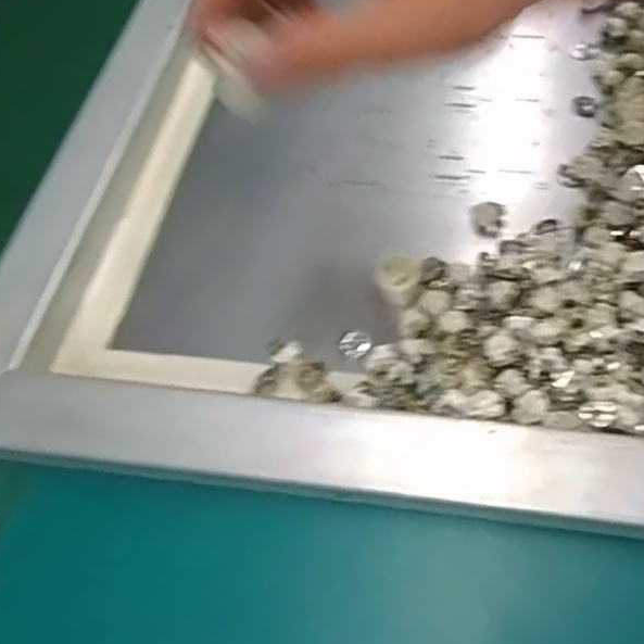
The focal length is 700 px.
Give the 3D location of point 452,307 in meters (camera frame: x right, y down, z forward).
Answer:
(0.067, -0.007, 0.348)

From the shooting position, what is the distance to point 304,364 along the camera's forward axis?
35.7 centimetres

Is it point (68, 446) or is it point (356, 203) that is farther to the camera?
point (356, 203)

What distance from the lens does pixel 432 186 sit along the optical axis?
0.401m

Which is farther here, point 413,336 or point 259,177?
point 259,177

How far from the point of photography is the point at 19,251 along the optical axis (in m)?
0.405

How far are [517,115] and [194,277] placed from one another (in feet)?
0.696

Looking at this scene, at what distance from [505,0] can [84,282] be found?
27.8 centimetres

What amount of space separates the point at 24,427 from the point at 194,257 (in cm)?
11.3

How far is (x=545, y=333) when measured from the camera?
0.329m

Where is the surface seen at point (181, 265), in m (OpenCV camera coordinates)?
(-0.071, -0.031, 0.392)

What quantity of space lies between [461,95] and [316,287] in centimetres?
15.7

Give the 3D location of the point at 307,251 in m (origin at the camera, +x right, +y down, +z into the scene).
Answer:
(-0.006, -0.041, 0.406)

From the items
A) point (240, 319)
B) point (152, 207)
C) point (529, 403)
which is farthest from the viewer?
point (152, 207)

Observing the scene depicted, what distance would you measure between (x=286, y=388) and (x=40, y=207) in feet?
0.571

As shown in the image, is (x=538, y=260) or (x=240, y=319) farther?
(x=240, y=319)

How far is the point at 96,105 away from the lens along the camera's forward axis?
425 millimetres

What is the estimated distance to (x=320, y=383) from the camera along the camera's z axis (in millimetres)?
348

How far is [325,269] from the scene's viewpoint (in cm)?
40.3

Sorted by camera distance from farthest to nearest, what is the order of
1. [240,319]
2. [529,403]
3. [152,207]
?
1. [152,207]
2. [240,319]
3. [529,403]

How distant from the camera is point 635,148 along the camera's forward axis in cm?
35.5

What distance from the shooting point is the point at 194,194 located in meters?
0.399

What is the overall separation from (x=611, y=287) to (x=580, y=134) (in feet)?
0.391
